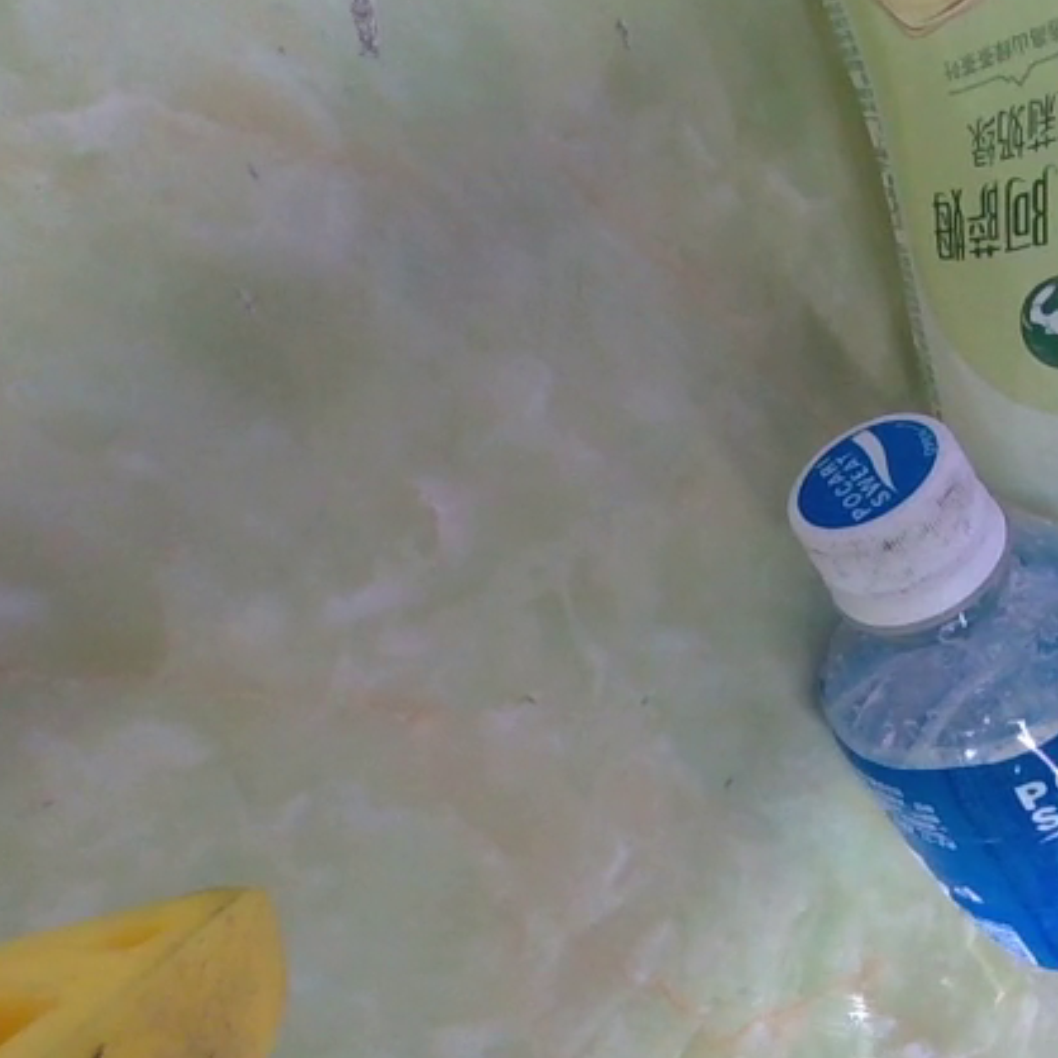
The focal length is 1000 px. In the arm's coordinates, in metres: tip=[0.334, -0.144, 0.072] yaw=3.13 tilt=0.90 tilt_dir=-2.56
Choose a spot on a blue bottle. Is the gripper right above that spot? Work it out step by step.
Blue bottle: at (1013, 722)
Going straight down, the gripper lands at: (380, 765)
Offset right in the picture ≈ 0.087 m
Offset up in the picture ≈ 0.001 m
Picture right, in the arm's axes = (cos(yaw), sin(yaw)) = (cos(3.13), sin(3.13)) = (-1.000, 0.012)
Picture up, in the arm's axes = (-sin(yaw), cos(yaw)) = (-0.012, -1.000)
Move = offset right × picture right + offset up × picture up = 0.087 × (-1.000, 0.012) + 0.001 × (-0.012, -1.000) = (-0.087, 0.000) m
Goal = tip + move = (0.334, -0.144) + (-0.087, 0.000) = (0.247, -0.144) m
Distance to move = √((-0.087)² + 0.000²) = 0.087 m
Lined up (within 0.02 m)? 0.087 ≥ 0.02, so no
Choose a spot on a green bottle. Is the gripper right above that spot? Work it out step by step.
Green bottle: at (1051, 239)
Going straight down, the gripper lands at: (380, 765)
Offset right in the picture ≈ 0.097 m
Offset up in the picture ≈ 0.081 m
Picture right, in the arm's axes = (cos(yaw), sin(yaw)) = (cos(3.13), sin(3.13)) = (-1.000, 0.012)
Picture up, in the arm's axes = (-sin(yaw), cos(yaw)) = (-0.012, -1.000)
Move = offset right × picture right + offset up × picture up = 0.097 × (-1.000, 0.012) + 0.081 × (-0.012, -1.000) = (-0.098, -0.080) m
Goal = tip + move = (0.334, -0.144) + (-0.098, -0.080) = (0.236, -0.224) m
Distance to move = √((-0.098)² + (-0.080)²) = 0.127 m
Lined up (within 0.02 m)? 0.127 ≥ 0.02, so no
